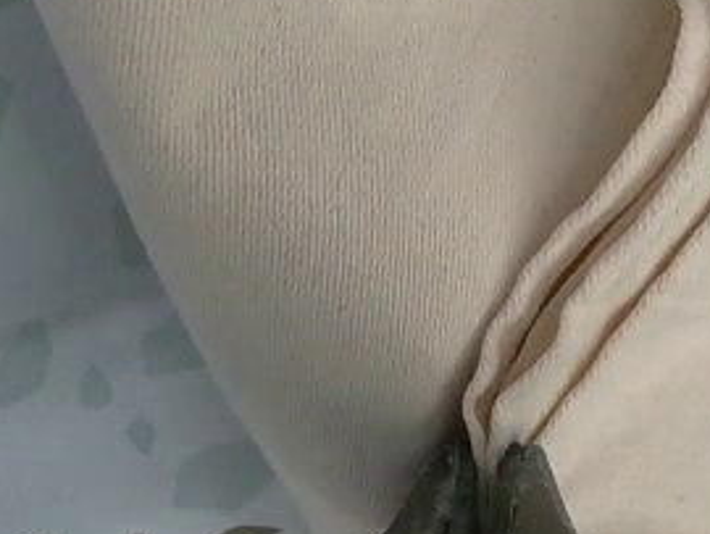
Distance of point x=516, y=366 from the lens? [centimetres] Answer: 14.9 centimetres
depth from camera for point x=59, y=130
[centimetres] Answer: 14.8 centimetres
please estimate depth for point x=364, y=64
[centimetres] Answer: 13.7 centimetres
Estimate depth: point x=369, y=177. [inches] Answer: 5.4 inches
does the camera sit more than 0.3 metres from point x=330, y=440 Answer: no
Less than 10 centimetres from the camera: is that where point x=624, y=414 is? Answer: no
